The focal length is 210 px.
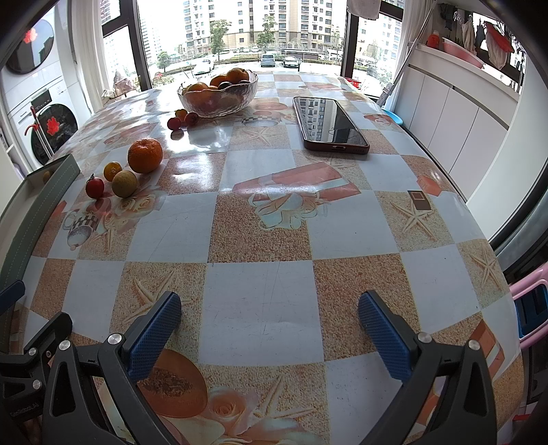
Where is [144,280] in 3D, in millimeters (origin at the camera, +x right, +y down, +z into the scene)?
(-82, 30, 119)

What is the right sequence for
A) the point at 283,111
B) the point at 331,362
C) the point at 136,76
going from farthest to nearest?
the point at 136,76 > the point at 283,111 > the point at 331,362

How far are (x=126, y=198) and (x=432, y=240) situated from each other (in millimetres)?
274

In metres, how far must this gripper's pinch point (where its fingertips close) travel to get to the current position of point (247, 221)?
0.05

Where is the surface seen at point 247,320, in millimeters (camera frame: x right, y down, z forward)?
(-11, 47, 106)

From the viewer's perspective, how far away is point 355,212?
0.494ft

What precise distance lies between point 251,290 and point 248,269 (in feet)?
0.04

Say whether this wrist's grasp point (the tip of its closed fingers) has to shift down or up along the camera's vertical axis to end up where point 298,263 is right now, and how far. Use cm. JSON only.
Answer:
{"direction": "up", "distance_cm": 1.8}

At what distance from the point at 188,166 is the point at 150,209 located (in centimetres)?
6.0

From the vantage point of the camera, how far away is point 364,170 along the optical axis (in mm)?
182

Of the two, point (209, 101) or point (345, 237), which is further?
point (209, 101)

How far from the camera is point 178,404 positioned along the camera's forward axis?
76 millimetres

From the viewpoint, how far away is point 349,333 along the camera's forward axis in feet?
0.33

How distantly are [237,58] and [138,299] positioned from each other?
3.56 m

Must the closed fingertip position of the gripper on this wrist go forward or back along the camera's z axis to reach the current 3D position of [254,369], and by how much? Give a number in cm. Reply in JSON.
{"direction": "back", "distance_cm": 3.9}

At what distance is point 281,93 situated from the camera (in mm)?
324

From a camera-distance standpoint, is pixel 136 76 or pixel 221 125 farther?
pixel 136 76

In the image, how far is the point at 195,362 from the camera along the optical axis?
0.300ft

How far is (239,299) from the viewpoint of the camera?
4.48 inches

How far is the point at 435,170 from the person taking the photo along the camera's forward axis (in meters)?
0.18

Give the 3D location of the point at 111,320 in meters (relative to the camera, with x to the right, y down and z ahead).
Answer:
(-0.103, 0.057, 0.100)

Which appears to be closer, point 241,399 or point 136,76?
point 241,399

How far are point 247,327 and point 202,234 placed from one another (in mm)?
70

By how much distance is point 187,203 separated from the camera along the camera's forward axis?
158 millimetres

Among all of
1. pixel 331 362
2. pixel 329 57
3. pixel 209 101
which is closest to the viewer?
pixel 331 362

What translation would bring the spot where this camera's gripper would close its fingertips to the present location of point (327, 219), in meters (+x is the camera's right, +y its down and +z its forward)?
(0.041, -0.047, 0.018)

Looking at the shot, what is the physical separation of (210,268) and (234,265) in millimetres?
15
